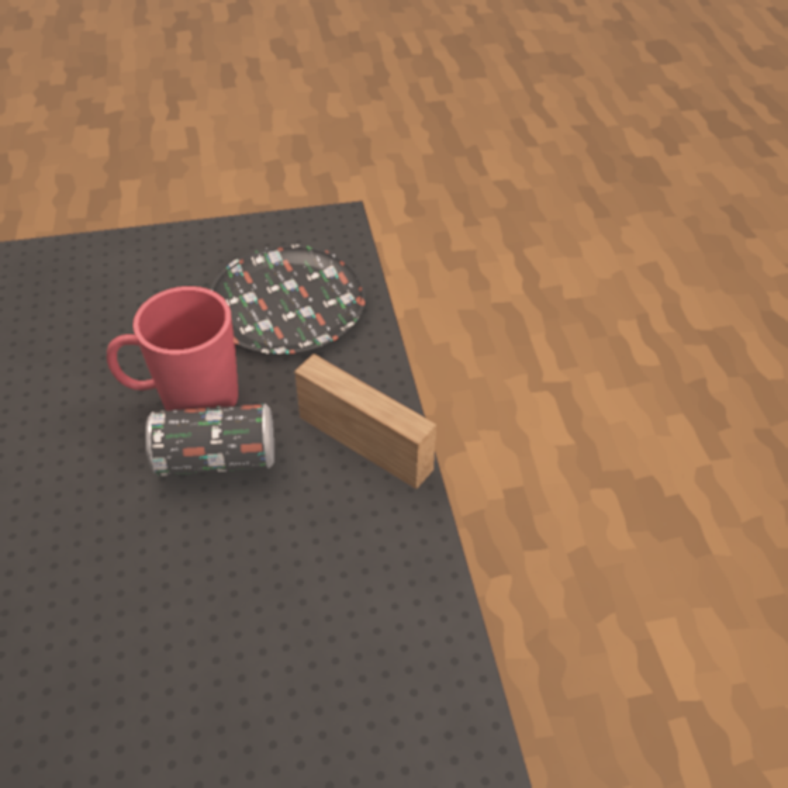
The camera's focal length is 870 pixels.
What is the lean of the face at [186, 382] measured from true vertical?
approx. 3°
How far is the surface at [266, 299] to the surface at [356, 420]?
approx. 27.0 centimeters
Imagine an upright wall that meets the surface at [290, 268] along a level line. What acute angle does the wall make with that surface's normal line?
approx. 2°
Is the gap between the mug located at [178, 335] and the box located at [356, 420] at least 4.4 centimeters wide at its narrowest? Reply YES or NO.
YES
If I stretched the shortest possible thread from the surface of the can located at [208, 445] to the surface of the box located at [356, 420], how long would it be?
approx. 3.5 centimeters
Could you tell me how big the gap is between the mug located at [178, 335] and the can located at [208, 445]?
approx. 1.3 centimeters
